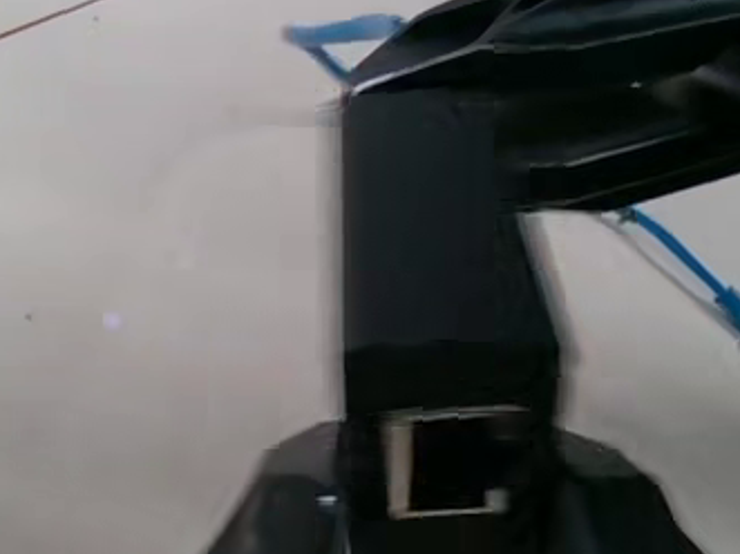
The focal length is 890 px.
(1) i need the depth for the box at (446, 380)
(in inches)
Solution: It's roughly 3.0 inches from the lens.
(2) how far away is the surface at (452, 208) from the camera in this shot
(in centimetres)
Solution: The camera is 9.0 centimetres from the surface at (452, 208).
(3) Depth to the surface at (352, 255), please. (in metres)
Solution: Close to 0.085 metres.
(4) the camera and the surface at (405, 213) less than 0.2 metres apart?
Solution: yes
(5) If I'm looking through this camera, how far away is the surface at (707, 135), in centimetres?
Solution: Maybe 12.7 centimetres.
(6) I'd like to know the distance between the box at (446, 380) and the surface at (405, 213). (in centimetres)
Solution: Straight line: 2.0 centimetres.
